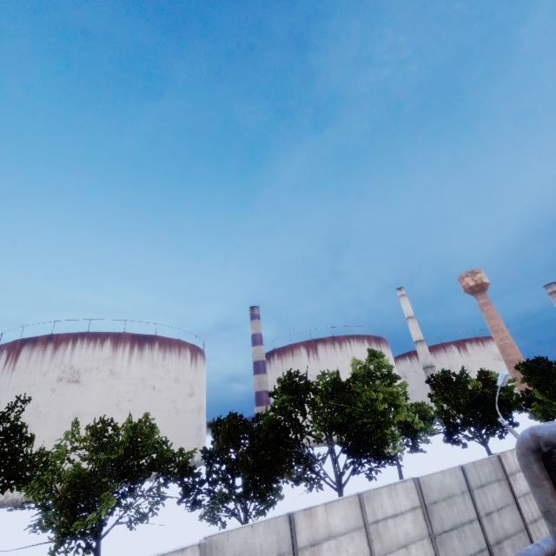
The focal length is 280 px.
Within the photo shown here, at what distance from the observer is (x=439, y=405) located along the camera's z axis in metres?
25.1

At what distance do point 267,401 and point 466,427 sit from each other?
55.1 m

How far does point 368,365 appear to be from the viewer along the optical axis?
20828 millimetres

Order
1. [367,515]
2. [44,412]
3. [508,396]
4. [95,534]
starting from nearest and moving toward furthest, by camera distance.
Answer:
[367,515] → [95,534] → [508,396] → [44,412]

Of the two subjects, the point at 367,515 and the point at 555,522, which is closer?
the point at 555,522

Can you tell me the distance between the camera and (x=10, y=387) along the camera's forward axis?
188 ft

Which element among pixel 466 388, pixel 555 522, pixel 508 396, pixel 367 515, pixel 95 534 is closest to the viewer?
pixel 555 522

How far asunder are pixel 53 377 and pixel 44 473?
60297mm

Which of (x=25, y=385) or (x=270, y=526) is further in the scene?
(x=25, y=385)

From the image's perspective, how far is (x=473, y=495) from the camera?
1216 cm

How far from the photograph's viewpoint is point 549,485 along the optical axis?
7.80 m

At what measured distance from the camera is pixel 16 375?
191 ft

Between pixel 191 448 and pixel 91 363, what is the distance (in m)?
31.7

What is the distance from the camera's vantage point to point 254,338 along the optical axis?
7719cm

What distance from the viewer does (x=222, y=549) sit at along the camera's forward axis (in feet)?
26.4

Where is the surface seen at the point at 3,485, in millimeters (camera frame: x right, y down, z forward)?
(-8735, 6603, 8859)

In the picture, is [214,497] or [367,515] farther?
[214,497]

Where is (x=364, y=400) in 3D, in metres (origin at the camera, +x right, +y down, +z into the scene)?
(4.05, 5.76, 13.02)

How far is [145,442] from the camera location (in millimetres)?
13078

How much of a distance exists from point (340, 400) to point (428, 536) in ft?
18.9

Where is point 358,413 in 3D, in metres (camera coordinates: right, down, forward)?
(4.10, 6.89, 14.18)

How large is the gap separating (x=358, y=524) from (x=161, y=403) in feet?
219

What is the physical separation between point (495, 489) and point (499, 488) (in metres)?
0.27
